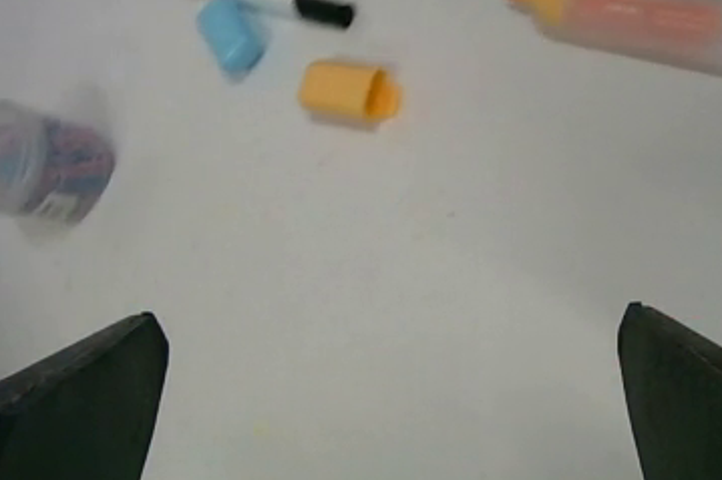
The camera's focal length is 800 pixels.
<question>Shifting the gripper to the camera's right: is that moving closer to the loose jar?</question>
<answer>no</answer>
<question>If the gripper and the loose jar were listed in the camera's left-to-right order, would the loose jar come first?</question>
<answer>yes</answer>
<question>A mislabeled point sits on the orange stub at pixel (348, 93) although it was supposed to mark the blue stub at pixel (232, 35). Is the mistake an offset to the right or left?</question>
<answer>right</answer>
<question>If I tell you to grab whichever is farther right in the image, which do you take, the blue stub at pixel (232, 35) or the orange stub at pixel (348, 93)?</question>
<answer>the orange stub</answer>
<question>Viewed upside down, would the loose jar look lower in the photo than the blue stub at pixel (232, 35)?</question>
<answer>no</answer>
